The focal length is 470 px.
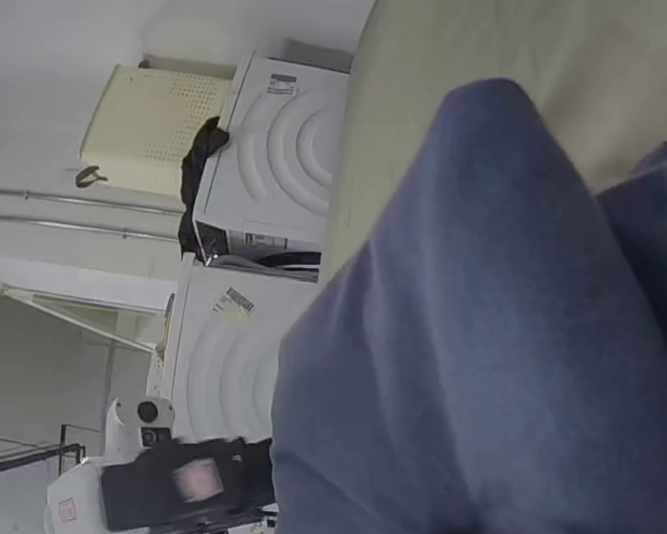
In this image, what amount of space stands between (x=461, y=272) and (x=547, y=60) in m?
0.11

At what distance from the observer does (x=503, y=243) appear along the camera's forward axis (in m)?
0.07

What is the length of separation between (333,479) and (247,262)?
111.7 centimetres

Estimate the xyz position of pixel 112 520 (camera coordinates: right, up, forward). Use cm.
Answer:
(-13.6, -13.6, 23.0)

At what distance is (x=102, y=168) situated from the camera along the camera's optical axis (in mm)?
1482

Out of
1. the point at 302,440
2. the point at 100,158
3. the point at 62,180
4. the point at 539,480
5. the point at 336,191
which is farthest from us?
the point at 62,180

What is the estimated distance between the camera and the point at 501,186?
7.5 centimetres

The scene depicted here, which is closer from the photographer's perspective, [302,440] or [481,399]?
[481,399]

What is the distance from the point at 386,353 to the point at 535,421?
4.1cm

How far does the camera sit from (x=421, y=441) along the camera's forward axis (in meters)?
0.09

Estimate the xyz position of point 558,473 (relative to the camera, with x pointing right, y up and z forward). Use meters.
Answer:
(0.033, -0.031, 0.060)

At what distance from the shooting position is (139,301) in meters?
2.42

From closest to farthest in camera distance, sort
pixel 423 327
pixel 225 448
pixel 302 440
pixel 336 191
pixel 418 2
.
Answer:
1. pixel 423 327
2. pixel 302 440
3. pixel 225 448
4. pixel 418 2
5. pixel 336 191

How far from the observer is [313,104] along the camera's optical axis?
1.31 meters

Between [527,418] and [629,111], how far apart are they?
77mm

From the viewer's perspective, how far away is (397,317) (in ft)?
0.32

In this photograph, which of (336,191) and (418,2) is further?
(336,191)

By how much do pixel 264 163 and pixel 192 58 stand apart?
668 millimetres

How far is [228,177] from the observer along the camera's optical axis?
1209 mm

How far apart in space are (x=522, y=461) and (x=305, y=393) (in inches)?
2.73

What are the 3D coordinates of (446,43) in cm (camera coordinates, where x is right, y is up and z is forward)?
(6.8, 15.3, 29.2)

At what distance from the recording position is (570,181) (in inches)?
2.86

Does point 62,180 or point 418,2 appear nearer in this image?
point 418,2
